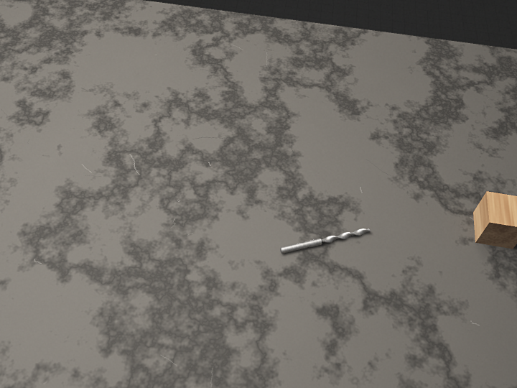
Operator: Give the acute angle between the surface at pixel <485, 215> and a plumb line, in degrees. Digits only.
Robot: 2
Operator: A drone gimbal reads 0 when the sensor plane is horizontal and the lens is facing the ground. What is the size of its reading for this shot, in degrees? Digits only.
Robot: 36
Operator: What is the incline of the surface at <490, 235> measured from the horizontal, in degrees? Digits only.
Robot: 90
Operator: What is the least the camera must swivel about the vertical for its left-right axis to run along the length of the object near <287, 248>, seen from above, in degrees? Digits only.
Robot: 17
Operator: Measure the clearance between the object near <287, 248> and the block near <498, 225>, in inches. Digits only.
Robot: 2.7
